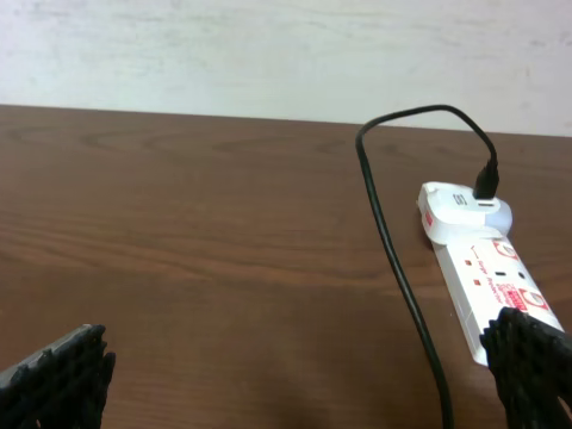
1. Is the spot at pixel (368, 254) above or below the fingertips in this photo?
The spot at pixel (368, 254) appears above the fingertips in the photo.
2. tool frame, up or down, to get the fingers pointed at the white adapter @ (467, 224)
Shift down.
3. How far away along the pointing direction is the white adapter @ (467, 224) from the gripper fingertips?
The white adapter @ (467, 224) is 0.216 metres ahead.
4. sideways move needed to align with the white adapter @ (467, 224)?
Around 0.150 metres to the right.
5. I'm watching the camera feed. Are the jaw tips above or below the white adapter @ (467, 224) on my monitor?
The jaw tips appear below the white adapter @ (467, 224) in the image.
